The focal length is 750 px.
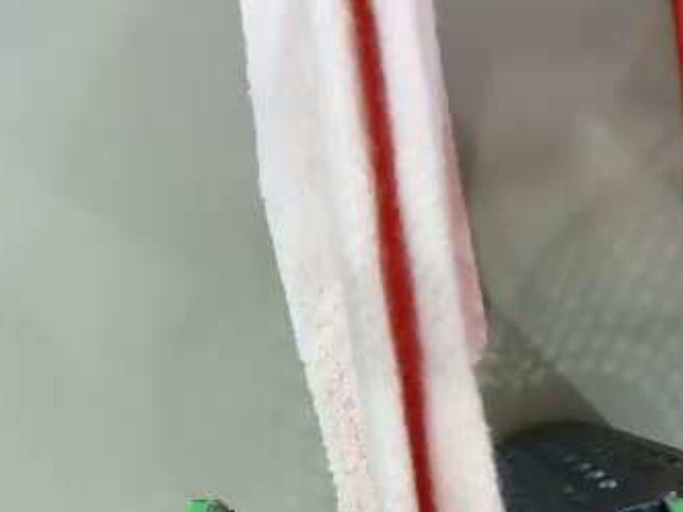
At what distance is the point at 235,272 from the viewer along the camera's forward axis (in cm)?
50.1

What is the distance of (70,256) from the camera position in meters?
0.488

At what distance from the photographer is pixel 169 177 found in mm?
493

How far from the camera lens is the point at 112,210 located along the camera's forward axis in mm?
490

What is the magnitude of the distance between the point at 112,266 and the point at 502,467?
0.983 feet

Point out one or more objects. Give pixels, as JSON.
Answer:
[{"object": "towel", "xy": [375, 229]}]

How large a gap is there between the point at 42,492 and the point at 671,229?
1.688ft

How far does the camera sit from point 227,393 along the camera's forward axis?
505 millimetres

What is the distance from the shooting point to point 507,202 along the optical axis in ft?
1.702

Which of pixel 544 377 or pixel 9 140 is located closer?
pixel 9 140

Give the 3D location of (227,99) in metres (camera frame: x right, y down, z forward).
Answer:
(-0.078, -0.106, 0.494)

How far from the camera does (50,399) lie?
0.492 meters

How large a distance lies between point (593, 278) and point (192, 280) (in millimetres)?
290

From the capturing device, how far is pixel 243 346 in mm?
505

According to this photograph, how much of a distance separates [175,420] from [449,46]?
32.4 centimetres

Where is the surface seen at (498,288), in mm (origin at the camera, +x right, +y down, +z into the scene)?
(112, 23, 522)
